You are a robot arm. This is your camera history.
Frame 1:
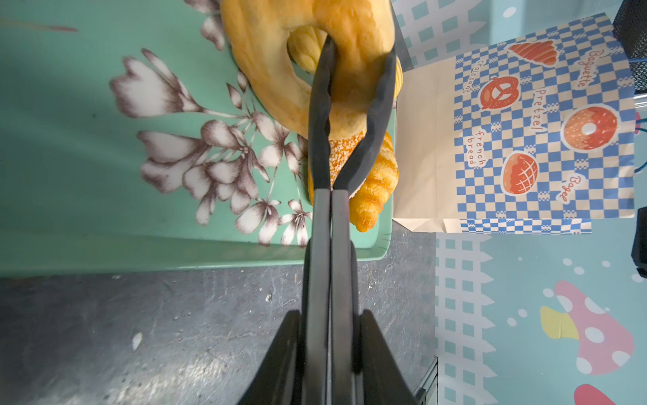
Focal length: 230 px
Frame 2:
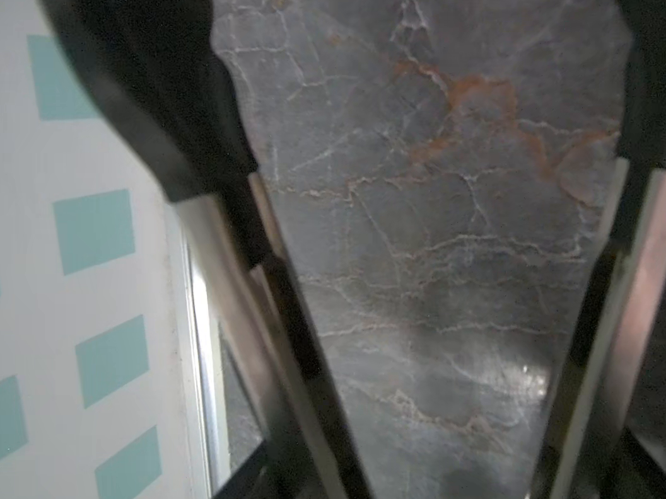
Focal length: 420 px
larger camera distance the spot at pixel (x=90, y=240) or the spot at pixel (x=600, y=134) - the spot at pixel (x=90, y=240)
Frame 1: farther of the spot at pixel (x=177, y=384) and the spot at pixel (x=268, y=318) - the spot at pixel (x=268, y=318)
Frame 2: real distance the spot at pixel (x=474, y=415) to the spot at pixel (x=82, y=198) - 18.5 cm
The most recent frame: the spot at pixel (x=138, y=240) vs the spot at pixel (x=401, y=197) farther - the spot at pixel (x=138, y=240)
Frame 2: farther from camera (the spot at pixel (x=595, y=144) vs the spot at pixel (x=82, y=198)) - the spot at pixel (x=82, y=198)
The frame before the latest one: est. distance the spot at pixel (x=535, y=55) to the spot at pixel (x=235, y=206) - 44.5 cm
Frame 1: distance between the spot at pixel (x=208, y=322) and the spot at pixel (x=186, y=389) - 3.2 cm
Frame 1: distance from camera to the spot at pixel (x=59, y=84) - 8.7 cm
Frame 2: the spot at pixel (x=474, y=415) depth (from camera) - 11.4 cm
